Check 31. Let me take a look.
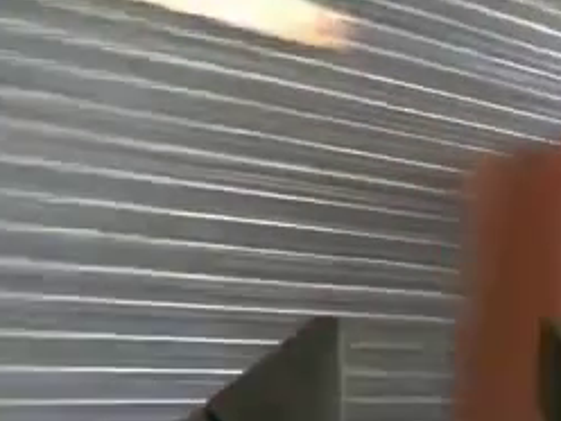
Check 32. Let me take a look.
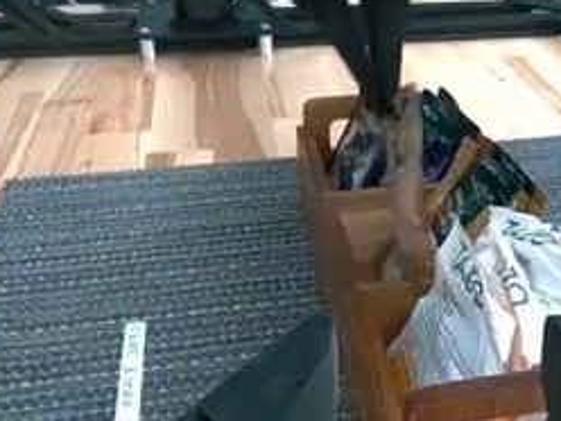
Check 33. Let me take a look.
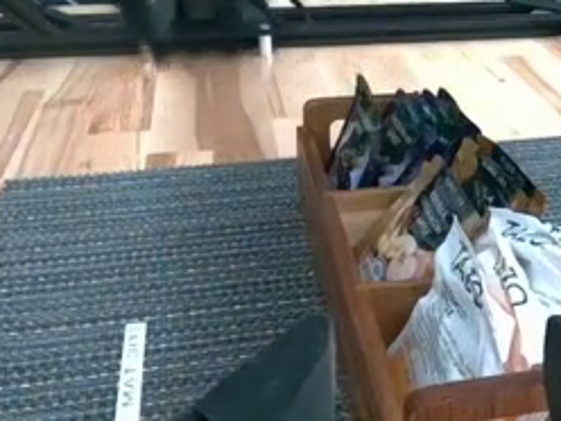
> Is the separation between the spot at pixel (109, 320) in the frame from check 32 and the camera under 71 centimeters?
Yes.
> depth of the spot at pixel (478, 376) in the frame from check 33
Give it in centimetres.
21.5 centimeters or so.
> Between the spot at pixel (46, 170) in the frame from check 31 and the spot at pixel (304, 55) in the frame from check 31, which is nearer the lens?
Closer: the spot at pixel (46, 170) in the frame from check 31
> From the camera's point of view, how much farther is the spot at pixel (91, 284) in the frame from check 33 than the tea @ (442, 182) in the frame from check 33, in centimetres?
That's about 6.0 centimeters.
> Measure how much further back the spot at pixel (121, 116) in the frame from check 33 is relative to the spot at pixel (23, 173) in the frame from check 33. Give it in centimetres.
About 7.8 centimeters.
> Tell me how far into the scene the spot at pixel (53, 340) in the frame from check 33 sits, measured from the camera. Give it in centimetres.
Approximately 34.9 centimeters.
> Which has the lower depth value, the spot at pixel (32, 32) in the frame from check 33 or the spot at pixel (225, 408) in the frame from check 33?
The spot at pixel (225, 408) in the frame from check 33 is closer to the camera.
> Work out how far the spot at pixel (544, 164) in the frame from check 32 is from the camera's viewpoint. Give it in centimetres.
47.9 centimeters.
